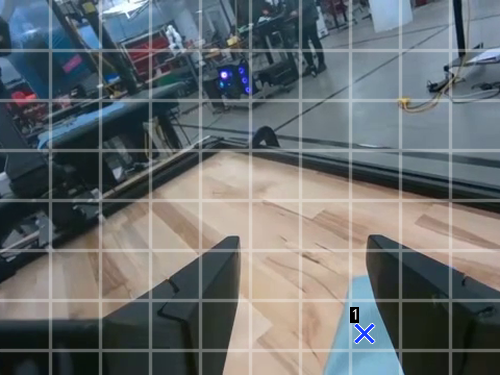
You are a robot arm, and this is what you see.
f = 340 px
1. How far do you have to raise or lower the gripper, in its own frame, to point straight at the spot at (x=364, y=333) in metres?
0.136 down
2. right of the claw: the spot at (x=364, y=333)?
yep
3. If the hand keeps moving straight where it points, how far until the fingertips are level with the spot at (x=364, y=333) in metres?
0.103
